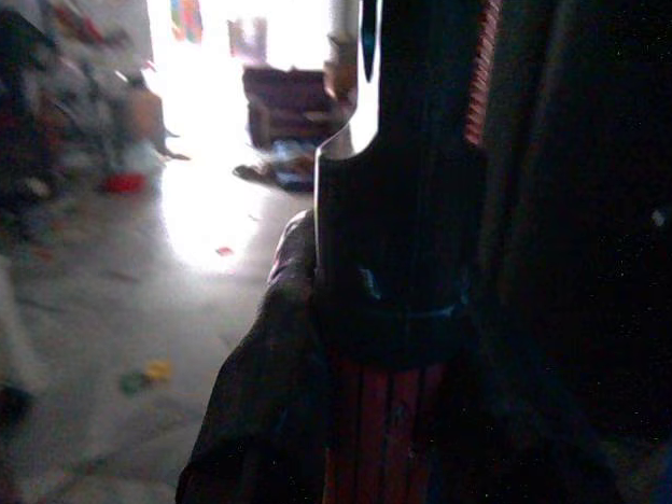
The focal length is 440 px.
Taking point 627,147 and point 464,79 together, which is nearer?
point 464,79

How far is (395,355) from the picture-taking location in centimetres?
6.4

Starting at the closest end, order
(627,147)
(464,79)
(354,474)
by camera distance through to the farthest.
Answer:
(464,79), (354,474), (627,147)

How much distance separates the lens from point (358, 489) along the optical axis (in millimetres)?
80

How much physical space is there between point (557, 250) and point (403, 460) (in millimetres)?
949

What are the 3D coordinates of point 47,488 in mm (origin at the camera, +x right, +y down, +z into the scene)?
(-602, 494, 929)

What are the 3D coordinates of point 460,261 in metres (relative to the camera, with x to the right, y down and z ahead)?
(0.017, 0.001, 0.060)

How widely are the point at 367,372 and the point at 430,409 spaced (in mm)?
13

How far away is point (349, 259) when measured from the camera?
6.0 centimetres

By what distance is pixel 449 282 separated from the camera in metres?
0.060

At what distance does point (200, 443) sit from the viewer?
0.058 meters

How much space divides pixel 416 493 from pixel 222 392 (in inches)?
1.64

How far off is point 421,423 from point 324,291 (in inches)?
1.07

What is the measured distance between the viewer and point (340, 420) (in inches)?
2.89

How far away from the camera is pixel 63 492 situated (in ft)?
3.027

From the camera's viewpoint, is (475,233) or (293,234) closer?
(475,233)

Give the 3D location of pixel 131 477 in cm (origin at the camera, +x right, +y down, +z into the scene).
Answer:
(-44.5, 49.2, 96.2)

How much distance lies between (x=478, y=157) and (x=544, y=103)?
89.3cm

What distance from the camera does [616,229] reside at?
2.860ft

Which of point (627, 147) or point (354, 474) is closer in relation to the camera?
point (354, 474)

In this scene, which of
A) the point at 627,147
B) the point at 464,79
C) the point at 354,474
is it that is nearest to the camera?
the point at 464,79

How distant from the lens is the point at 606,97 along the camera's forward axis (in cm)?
80.3
